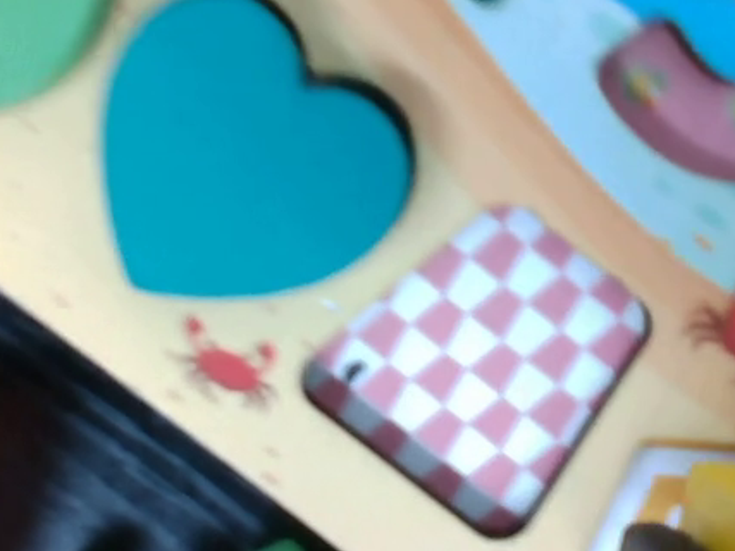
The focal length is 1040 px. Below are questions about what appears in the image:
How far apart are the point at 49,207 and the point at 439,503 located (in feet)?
0.177

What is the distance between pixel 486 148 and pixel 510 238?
11 millimetres

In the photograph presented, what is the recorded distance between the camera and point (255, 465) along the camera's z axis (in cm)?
11.6

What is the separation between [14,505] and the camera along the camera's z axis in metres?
0.126

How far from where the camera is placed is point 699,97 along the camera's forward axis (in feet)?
0.360

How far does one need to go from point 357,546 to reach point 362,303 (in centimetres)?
2.9

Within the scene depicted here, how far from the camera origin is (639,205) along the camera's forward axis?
109mm

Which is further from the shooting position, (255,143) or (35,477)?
(35,477)

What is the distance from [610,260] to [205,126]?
4.4cm

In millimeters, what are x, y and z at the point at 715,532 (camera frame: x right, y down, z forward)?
(33, 24, 100)

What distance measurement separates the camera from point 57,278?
11.1 cm

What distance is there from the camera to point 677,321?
0.364 ft

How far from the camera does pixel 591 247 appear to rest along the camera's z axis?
0.110 m

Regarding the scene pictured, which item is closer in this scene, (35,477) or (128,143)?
(128,143)

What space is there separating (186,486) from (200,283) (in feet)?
0.104

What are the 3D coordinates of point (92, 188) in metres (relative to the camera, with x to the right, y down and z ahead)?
(-0.029, -0.009, 0.109)

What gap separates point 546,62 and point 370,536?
2.17 inches

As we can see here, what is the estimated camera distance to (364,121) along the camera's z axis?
0.102m

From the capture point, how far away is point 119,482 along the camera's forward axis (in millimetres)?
125

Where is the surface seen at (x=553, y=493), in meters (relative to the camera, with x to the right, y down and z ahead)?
(0.021, 0.024, 0.116)
